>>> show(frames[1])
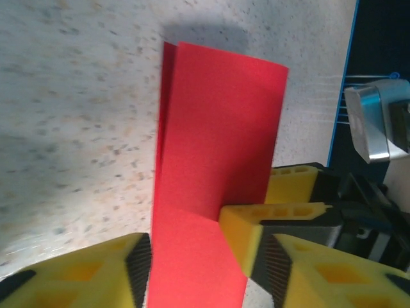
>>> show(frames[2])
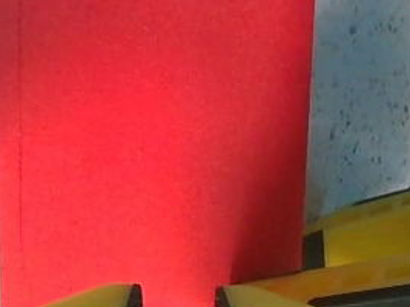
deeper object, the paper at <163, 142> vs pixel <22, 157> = paper at <163, 142>
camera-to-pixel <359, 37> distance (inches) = 8
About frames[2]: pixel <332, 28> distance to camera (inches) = 8
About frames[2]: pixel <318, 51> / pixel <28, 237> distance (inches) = 4
